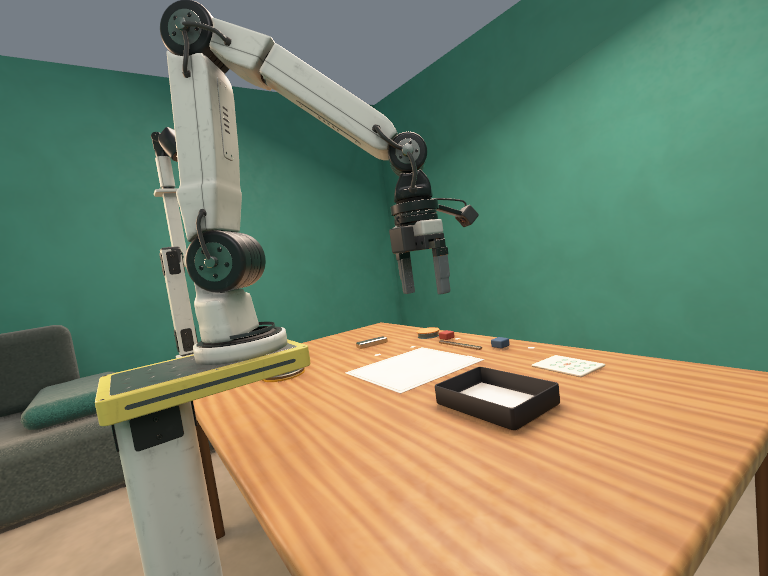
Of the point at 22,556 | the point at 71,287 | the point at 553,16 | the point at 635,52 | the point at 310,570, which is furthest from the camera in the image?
the point at 71,287

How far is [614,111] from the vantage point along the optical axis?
8.256 ft

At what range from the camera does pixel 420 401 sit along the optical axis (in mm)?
1013

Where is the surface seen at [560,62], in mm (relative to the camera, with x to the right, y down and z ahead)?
(1266, -1617, 2745)

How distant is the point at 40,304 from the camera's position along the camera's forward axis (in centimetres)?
286.0

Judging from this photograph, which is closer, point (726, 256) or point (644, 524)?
point (644, 524)

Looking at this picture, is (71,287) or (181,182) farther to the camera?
(71,287)

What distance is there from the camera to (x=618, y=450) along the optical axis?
0.679 meters

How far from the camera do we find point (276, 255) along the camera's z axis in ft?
12.759

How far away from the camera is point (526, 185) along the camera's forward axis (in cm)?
311.8

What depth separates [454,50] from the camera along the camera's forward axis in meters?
3.485

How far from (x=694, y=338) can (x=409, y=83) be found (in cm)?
339.8

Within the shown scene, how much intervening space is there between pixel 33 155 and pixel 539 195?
3848mm

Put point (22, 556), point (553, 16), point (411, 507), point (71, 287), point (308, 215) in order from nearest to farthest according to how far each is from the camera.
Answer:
point (411, 507) → point (22, 556) → point (553, 16) → point (71, 287) → point (308, 215)

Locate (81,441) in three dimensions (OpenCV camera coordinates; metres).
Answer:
(-1.656, 0.840, 2.096)

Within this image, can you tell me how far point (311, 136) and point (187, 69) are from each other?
386.4 centimetres

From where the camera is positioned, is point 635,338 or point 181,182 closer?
point 181,182

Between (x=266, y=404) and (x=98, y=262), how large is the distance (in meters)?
2.775

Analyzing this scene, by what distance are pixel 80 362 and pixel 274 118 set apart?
2770mm

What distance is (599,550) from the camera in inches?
18.75

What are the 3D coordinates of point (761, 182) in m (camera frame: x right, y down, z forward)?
(1.986, -0.555, 2.013)

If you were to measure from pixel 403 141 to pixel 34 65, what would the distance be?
12.438 ft

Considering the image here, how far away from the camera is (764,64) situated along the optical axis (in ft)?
6.354
